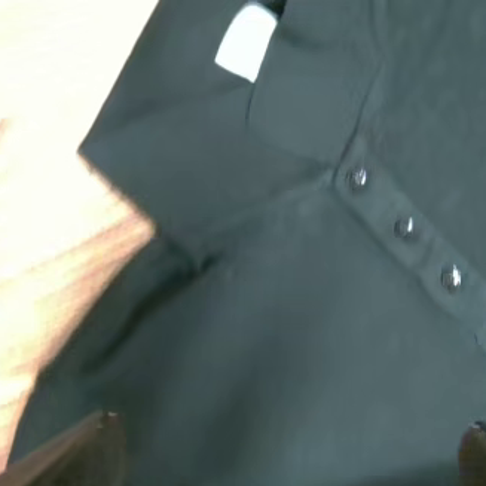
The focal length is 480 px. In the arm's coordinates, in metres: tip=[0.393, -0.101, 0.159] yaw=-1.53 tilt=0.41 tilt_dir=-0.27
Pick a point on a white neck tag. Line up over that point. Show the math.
White neck tag: pixel (244, 43)
Going straight down, the gripper lands at: (252, 309)
Gap right in the image ≈ -0.005 m
Gap up in the image ≈ 0.138 m
Image right, in the arm's axes = (cos(yaw), sin(yaw)) = (cos(-1.53), sin(-1.53)) = (0.041, -0.999)
Image up, in the arm's axes = (-sin(yaw), cos(yaw)) = (0.999, 0.041)
Move = gap right × image right + gap up × image up = -0.005 × (0.041, -0.999) + 0.138 × (0.999, 0.041) = (0.138, 0.011) m
Target = tip + move = (0.393, -0.101) + (0.138, 0.011) = (0.531, -0.090) m
Length of the move = √(0.138² + 0.011²) = 0.138 m
Lined up already (within 0.02 m)? 0.138 ≥ 0.02, so no
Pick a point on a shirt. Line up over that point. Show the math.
Shirt: pixel (457, 207)
Going straight down, the gripper lands at: (252, 309)
Gap right in the image ≈ 0.114 m
Gap up in the image ≈ 0.057 m
Image right, in the arm's axes = (cos(yaw), sin(yaw)) = (cos(-1.53), sin(-1.53)) = (0.041, -0.999)
Image up, in the arm's axes = (-sin(yaw), cos(yaw)) = (0.999, 0.041)
Move = gap right × image right + gap up × image up = 0.114 × (0.041, -0.999) + 0.057 × (0.999, 0.041) = (0.062, -0.112) m
Target = tip + move = (0.393, -0.101) + (0.062, -0.112) = (0.455, -0.213) m
Length of the move = √(0.062² + (-0.112)²) = 0.128 m
Lined up already (within 0.02 m)? 0.128 ≥ 0.02, so no
